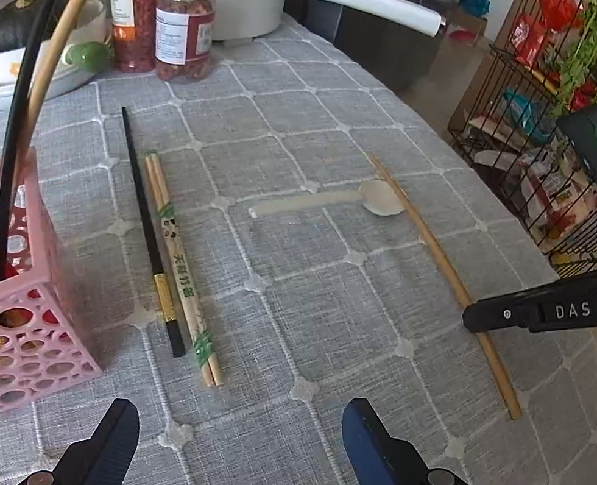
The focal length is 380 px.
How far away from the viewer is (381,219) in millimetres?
289

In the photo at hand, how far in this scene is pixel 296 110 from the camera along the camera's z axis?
362 mm

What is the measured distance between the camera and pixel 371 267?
0.840 ft

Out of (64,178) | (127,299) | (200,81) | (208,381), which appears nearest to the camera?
(208,381)

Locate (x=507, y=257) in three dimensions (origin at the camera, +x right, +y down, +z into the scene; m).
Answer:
(0.187, 0.005, 0.297)

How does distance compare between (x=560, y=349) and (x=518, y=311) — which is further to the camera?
(x=560, y=349)

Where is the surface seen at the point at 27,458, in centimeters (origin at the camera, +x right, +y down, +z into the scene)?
(-13.6, 10.5, 12.8)

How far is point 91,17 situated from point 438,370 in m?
0.454

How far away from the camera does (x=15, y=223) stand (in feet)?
0.463

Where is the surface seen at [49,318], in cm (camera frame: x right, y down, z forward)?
(-9.4, 2.6, 11.7)

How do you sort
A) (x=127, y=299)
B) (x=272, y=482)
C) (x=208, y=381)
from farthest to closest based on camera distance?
(x=127, y=299) > (x=208, y=381) > (x=272, y=482)

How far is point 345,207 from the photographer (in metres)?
0.288

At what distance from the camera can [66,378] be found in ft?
0.501

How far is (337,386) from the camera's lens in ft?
0.644

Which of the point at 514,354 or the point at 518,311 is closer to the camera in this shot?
the point at 518,311

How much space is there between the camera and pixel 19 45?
0.248 m

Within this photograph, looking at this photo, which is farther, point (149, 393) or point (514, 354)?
point (514, 354)

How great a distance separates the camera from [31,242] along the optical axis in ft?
0.332

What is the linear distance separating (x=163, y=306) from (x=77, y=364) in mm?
62

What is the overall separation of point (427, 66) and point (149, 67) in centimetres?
121.9

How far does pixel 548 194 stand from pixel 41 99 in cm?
57.7

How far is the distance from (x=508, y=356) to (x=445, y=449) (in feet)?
0.301

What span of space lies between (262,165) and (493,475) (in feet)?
0.921
